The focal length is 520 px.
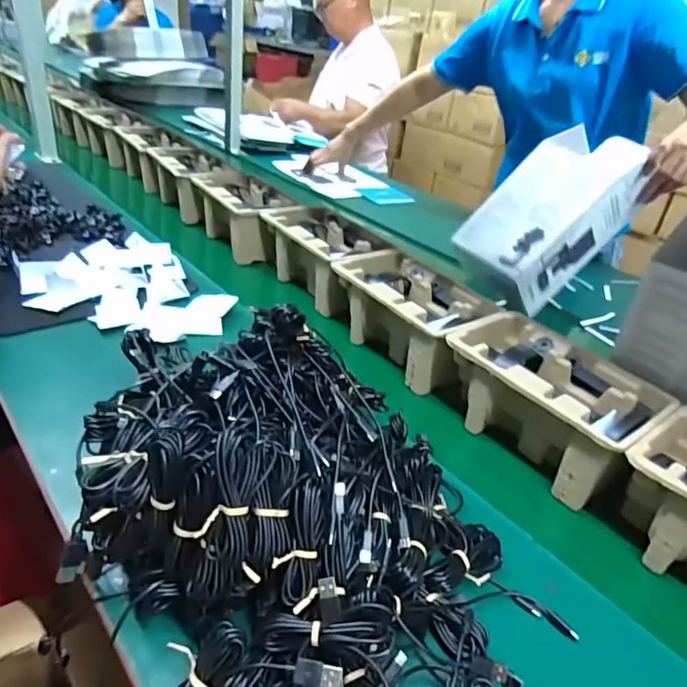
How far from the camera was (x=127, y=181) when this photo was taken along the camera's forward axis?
4.578 ft

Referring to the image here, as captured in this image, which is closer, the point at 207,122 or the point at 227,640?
the point at 227,640

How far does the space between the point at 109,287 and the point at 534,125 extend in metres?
0.905

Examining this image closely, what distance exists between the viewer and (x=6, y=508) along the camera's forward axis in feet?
3.076

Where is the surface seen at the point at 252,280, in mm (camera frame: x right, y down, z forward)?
(-176, -120, 1003)

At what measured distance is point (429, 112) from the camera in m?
2.170

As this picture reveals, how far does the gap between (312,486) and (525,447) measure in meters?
0.321

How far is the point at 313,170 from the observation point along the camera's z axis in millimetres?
1454

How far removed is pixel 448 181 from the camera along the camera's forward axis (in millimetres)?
2196

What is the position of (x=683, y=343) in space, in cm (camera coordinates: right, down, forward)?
(37.5, 0.0, 57.6)

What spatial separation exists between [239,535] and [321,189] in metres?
1.224

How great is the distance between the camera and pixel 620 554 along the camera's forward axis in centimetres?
52.3

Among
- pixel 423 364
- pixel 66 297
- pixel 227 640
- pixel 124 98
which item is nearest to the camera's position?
pixel 227 640

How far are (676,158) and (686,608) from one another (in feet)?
2.159

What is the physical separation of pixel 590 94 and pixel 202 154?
0.832 meters

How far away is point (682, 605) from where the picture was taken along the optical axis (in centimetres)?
48.2

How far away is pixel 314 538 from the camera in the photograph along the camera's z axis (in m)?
0.391

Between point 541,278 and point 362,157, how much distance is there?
1458 millimetres

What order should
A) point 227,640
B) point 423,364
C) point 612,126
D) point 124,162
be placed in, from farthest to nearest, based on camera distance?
point 124,162, point 612,126, point 423,364, point 227,640

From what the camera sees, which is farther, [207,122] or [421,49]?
[421,49]

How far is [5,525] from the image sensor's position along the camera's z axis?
946mm

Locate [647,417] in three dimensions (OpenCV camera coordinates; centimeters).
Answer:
(32.4, 7.9, 55.6)
